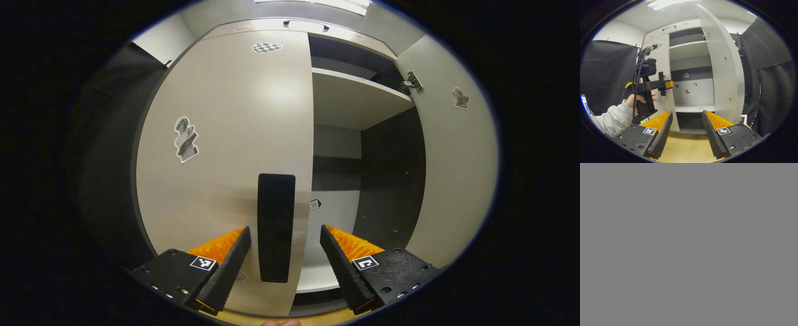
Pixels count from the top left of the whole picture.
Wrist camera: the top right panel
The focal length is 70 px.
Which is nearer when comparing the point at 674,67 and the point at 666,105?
the point at 666,105

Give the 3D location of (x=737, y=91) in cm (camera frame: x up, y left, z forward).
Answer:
(-1.6, -7.2, 9.0)

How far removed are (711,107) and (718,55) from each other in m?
0.314

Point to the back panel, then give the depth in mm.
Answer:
(695,90), 560 mm

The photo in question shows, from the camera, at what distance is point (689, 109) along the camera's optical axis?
359 millimetres

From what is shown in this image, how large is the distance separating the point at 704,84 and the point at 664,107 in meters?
0.347

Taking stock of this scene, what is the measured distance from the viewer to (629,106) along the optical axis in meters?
0.152

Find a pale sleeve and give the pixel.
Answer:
(613, 118)

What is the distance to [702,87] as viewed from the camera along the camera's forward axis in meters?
0.549

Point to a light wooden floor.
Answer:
(688,147)

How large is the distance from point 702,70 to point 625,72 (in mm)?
1041

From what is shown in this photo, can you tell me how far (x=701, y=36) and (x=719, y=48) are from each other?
404 millimetres

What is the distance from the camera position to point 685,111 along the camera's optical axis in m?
0.340

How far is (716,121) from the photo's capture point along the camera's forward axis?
9.7cm

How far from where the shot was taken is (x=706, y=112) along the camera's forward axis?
0.139m

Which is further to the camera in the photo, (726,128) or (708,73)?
(708,73)

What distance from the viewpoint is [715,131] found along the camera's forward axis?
2.67 inches

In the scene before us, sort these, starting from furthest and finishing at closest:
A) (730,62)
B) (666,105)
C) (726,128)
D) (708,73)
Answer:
(708,73)
(666,105)
(730,62)
(726,128)

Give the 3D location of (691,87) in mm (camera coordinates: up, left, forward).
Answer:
(-57, -21, 566)

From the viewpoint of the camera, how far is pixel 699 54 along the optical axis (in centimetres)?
51.1
